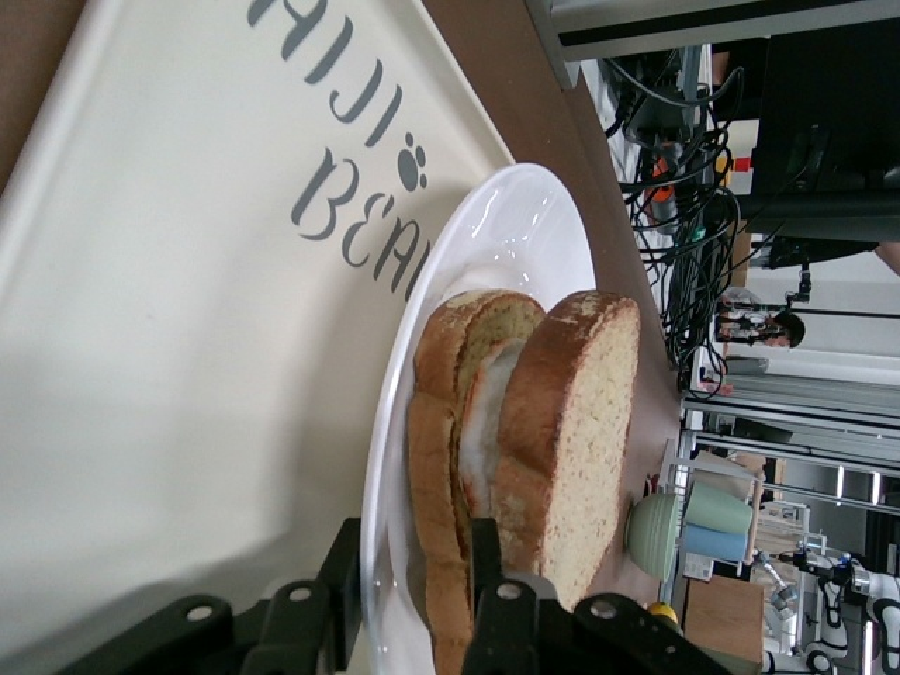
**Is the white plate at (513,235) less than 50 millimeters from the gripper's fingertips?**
no

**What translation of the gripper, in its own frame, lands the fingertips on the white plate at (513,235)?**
right: 36 millimeters, then up: 102 millimeters, then forward: 78 millimeters

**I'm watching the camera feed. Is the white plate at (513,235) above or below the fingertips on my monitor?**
above

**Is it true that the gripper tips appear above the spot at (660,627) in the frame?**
yes

